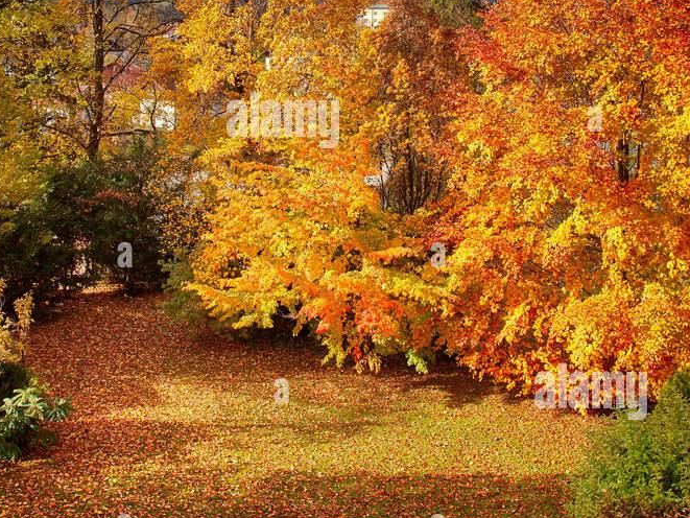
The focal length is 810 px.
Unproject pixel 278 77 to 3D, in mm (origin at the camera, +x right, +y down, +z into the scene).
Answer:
(-1544, -4182, 18399)

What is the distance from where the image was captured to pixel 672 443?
10.4 meters

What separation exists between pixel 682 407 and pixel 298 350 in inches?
485

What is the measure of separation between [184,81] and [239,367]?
8383 mm

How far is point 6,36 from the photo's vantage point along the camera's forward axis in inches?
988

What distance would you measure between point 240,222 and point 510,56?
6965mm

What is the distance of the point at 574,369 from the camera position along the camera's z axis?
699 inches

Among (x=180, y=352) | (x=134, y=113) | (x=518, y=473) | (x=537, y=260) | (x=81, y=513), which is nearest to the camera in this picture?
(x=81, y=513)

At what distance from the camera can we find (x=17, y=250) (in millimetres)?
22375

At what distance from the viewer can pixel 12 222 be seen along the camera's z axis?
845 inches

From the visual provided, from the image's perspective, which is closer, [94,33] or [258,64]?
[258,64]

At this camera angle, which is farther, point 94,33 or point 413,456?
point 94,33

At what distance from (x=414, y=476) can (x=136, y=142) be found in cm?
1630

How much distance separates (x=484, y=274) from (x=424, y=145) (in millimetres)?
3383

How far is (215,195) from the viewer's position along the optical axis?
21.8 metres

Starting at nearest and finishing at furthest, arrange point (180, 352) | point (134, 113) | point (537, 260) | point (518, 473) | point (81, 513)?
point (81, 513) → point (518, 473) → point (537, 260) → point (180, 352) → point (134, 113)

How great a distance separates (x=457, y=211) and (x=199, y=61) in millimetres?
8907

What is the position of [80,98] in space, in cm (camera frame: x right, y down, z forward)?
(-935, -564, 2774)

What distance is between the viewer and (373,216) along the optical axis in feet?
62.1

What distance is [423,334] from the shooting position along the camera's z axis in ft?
61.7

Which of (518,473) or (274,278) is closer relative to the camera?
(518,473)

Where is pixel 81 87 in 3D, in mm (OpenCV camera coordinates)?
(-10273, -6670, 30549)

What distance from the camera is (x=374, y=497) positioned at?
13.3 meters
